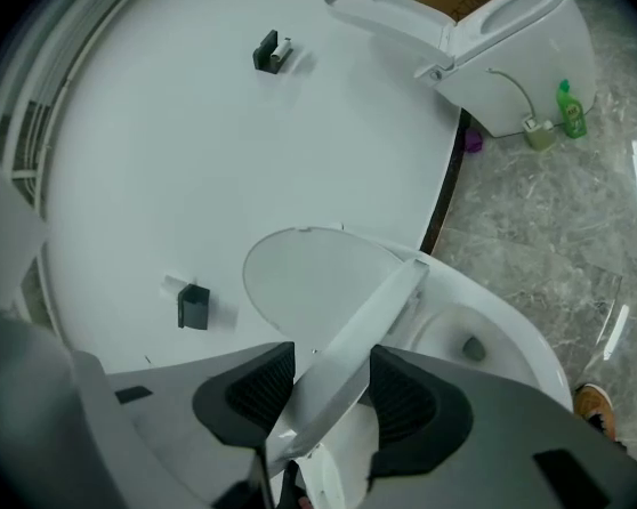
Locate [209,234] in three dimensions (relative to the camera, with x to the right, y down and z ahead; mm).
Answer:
(-444, -83, 646)

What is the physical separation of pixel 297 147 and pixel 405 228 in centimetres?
60.3

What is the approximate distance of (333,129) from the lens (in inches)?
24.27

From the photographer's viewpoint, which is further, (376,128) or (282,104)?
(376,128)

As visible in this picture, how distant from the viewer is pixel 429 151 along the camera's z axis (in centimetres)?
68.6

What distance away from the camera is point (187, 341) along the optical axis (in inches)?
28.94

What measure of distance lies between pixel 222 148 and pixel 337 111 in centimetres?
48.5

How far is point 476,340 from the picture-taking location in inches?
14.33

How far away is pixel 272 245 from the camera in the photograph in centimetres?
43.4

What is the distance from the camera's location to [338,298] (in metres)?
0.45

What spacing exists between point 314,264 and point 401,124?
76.3 cm

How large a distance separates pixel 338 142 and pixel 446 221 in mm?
670

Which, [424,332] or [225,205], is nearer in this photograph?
[424,332]

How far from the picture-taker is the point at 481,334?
0.32 meters

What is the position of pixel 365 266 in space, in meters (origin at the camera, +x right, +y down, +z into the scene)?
(0.120, 0.030, 0.425)

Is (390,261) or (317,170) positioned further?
(317,170)

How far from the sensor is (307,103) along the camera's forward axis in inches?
22.62

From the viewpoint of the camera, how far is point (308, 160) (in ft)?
2.09

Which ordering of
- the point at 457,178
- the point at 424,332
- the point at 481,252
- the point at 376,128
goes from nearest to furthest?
the point at 424,332 → the point at 481,252 → the point at 376,128 → the point at 457,178

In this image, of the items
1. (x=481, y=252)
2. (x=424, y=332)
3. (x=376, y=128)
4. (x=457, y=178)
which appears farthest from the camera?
(x=457, y=178)

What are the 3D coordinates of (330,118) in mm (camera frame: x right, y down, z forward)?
(40, -559, 602)

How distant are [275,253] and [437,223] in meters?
0.82

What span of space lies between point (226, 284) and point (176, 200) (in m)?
0.41
